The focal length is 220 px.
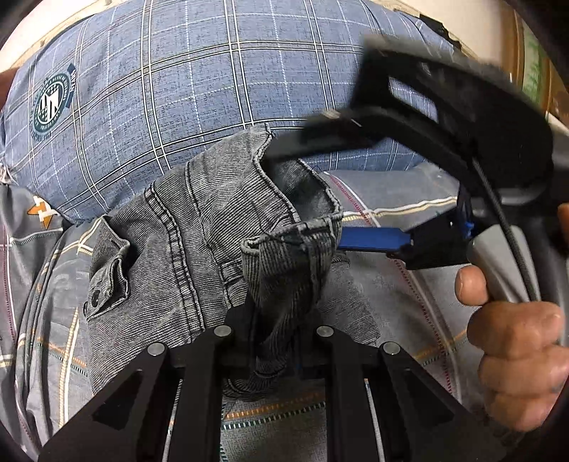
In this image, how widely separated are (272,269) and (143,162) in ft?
1.156

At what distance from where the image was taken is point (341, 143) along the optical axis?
81 millimetres

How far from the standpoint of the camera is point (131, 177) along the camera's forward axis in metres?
0.322

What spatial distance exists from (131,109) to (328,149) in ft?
1.143

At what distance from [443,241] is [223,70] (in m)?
0.357

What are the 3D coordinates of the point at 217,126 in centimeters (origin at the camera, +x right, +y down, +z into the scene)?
(-9.4, -17.2, 31.9)

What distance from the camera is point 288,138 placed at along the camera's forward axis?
0.098 meters

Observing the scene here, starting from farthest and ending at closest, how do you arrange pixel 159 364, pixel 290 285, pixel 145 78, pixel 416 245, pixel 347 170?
pixel 347 170 > pixel 145 78 > pixel 416 245 > pixel 290 285 > pixel 159 364

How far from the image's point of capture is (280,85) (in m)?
0.301

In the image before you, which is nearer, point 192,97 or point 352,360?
point 352,360

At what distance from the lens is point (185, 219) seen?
0.175 m

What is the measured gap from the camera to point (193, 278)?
0.158 metres

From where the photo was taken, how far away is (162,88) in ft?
0.835

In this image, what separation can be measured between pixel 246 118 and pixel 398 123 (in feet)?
1.013

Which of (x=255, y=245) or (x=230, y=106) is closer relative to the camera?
(x=255, y=245)

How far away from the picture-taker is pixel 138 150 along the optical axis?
29.9 centimetres

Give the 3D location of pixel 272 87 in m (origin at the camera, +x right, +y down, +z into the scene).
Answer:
(-0.005, -0.236, 0.300)

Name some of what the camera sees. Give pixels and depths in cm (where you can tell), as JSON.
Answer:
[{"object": "pants", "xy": [213, 227]}, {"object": "blue plaid pillow", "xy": [178, 78], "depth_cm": 25.3}, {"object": "bed", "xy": [391, 199], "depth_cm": 32.5}]
